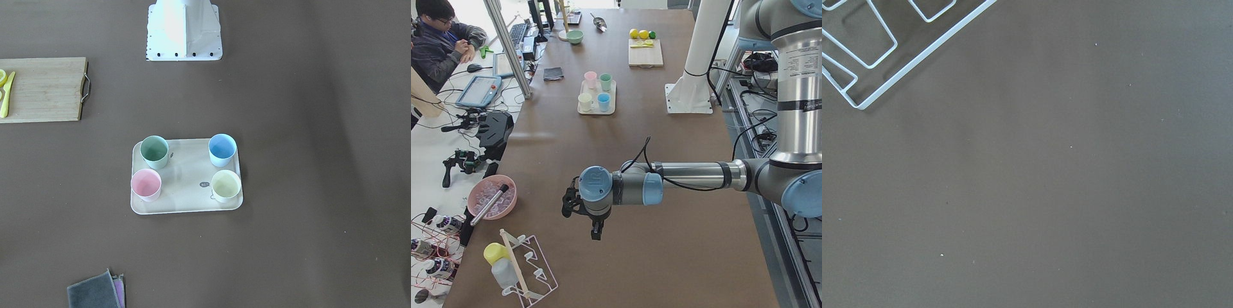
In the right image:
(1) If you measured straight from the spot at pixel (881, 138) to the spot at pixel (1055, 130) with a ruler, what would you get?
Solution: 21.0cm
(2) Quick sanity check: the spot at pixel (881, 138) more than 72cm out from the camera? Write 1 for yes and 0 for no.
Solution: 0
(3) Range to the spot at pixel (1055, 130)?
Solution: 37.0cm
(4) Tell me how far it is between the spot at pixel (1070, 283) and the spot at pixel (944, 98).
Solution: 27.4cm
(5) How far is the spot at pixel (944, 98) from where the picture was taken?
Solution: 36.3cm
(6) How far off is the spot at pixel (1146, 54) from whoever took this picture?
Solution: 38.1cm
(7) what is distance between the spot at pixel (962, 109) and the spot at pixel (1117, 89)
Solution: 19.5cm
